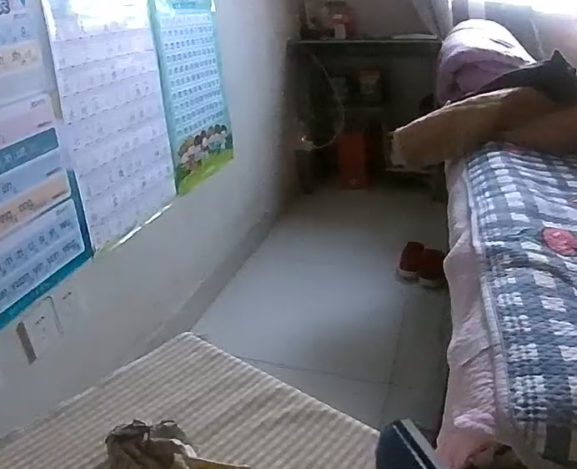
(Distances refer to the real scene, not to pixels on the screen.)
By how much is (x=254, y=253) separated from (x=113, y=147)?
0.937 m

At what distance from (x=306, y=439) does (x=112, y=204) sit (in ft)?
2.561

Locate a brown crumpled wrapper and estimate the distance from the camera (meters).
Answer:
[147,455], 0.400 meters

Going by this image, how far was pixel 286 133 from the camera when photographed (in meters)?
2.296

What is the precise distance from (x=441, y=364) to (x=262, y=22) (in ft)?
4.734

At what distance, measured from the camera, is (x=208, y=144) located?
1.547 m

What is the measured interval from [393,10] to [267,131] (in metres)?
1.090

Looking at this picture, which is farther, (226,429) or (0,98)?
(0,98)

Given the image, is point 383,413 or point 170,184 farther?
point 170,184

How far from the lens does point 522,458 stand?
1.344 ft

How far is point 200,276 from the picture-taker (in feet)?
5.053

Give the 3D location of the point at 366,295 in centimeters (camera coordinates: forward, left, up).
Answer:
(164.9, -25.6, -19.0)

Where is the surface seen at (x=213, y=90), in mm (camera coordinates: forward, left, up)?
(1562, 220, 454)

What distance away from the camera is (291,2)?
2.347 metres

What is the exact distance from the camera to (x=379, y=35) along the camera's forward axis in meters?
2.549

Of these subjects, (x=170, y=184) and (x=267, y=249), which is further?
(x=267, y=249)

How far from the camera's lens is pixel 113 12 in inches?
40.97

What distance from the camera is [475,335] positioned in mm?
603

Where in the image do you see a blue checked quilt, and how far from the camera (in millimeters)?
[576,305], 605 millimeters
